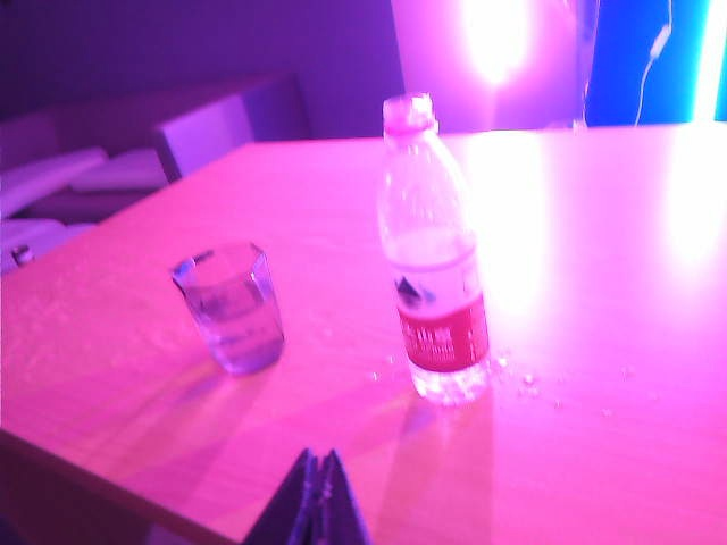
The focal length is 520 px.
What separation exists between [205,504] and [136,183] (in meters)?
2.162

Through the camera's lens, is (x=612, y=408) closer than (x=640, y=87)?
Yes

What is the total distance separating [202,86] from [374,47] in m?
0.882

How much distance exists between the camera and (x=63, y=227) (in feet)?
7.080

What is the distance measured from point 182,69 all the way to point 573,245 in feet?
8.389

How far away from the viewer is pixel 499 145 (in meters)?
0.880

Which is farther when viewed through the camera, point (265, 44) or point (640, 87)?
point (265, 44)

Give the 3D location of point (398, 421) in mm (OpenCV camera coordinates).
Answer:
(22, 116, 397)

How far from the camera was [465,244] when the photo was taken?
1.112 ft

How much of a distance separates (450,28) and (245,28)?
1.210 m

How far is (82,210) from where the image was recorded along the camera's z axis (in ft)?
7.555

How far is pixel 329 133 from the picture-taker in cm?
246.8

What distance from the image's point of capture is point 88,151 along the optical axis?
2772 millimetres

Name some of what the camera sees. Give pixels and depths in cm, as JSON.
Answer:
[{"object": "tabletop", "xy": [612, 250], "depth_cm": 54.0}, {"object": "bottle", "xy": [435, 256], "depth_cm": 33.5}, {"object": "mug", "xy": [231, 305], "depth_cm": 43.8}]

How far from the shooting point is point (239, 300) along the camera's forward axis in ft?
1.444

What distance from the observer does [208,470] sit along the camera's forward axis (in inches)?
15.48

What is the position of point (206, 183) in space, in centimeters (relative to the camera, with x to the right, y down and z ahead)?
(-33.1, -17.7, 104.5)

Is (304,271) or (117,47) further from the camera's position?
(117,47)
